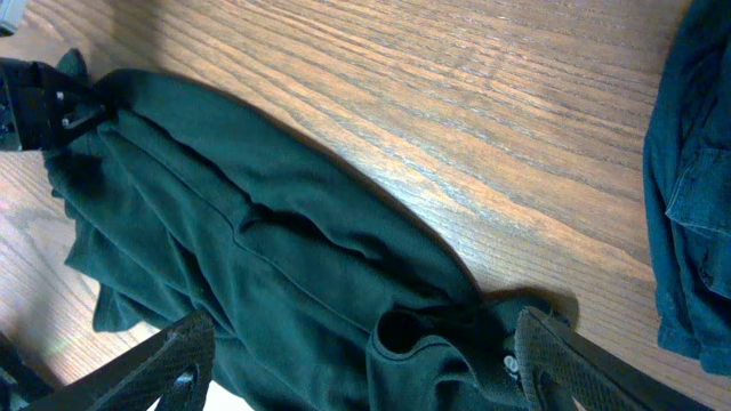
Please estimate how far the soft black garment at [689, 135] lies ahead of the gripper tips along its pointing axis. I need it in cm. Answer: Approximately 12.6 centimetres.
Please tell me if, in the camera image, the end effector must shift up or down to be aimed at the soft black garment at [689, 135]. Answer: Up.
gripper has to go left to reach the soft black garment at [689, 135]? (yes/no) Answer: No.
